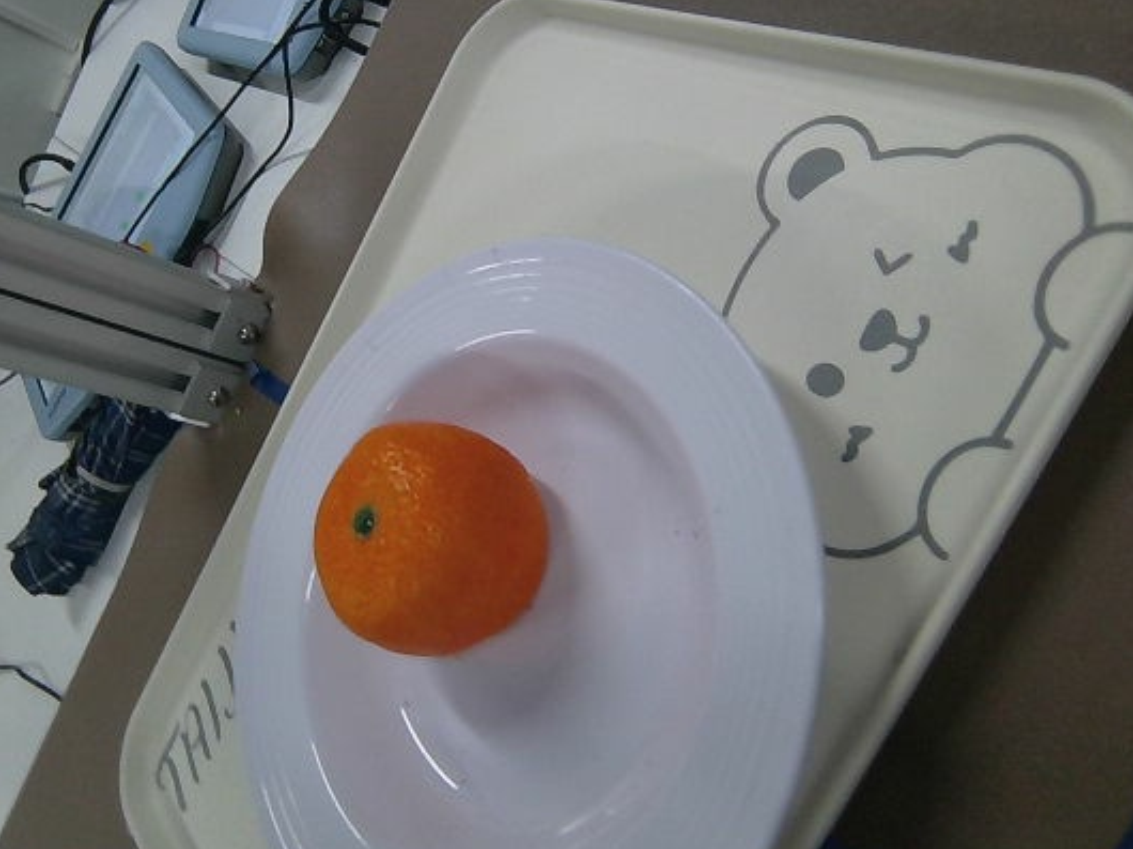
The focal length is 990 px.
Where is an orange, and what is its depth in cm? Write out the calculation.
Pixel: (432, 525)
Edge pixels: (315, 538), (546, 538)
Size in pixels = 546 - 315 = 231 px
Physical size ≈ 6.8 cm
Distance from the camera = focal length · physical size / size in pixels = 990 · 6.8 / 231 = 29.1 cm
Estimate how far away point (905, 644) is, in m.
0.230
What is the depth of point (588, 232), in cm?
33.7
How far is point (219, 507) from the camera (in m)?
0.445
